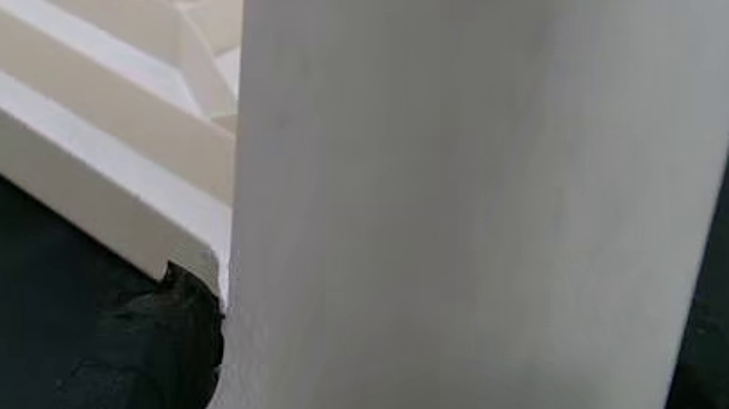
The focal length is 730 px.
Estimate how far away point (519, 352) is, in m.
0.055
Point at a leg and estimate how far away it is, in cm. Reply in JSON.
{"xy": [469, 242], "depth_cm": 5.5}
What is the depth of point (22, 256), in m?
0.248
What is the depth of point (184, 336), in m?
0.079
